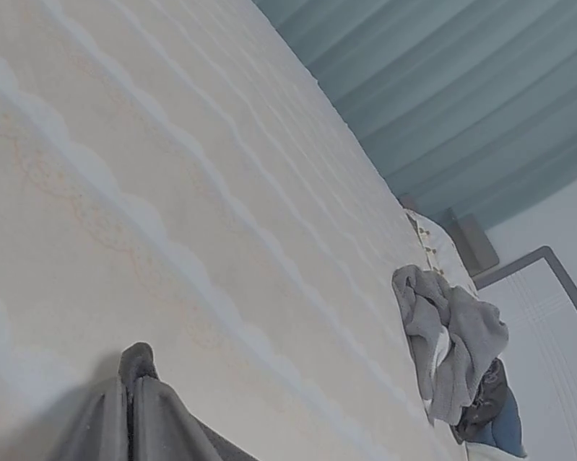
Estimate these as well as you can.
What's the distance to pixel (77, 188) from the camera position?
I'd say 4.5 in.

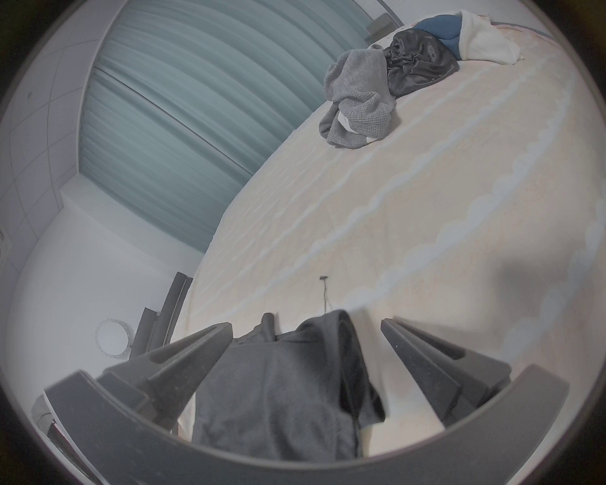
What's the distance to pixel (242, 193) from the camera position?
I'd say 43.0 in.

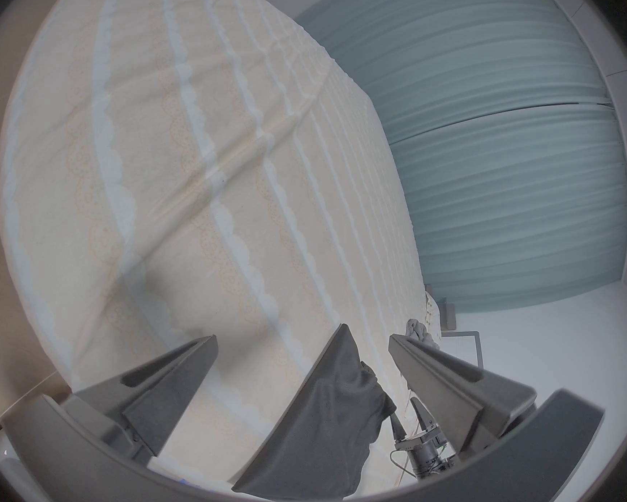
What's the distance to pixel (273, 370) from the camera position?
I'd say 5.9 in.

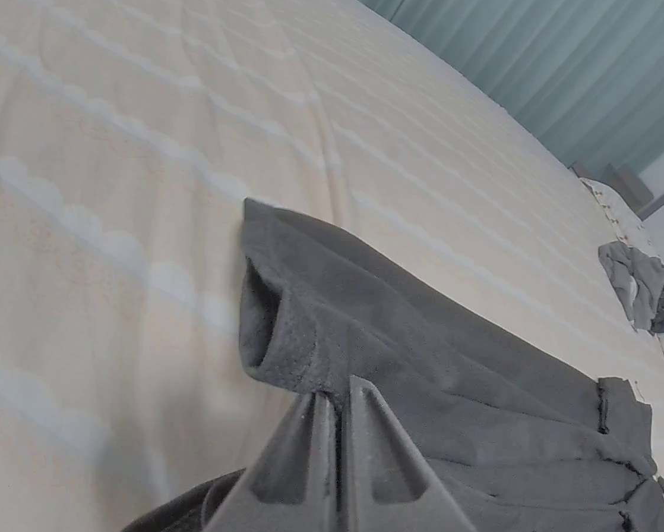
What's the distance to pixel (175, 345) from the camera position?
I'd say 4.9 in.

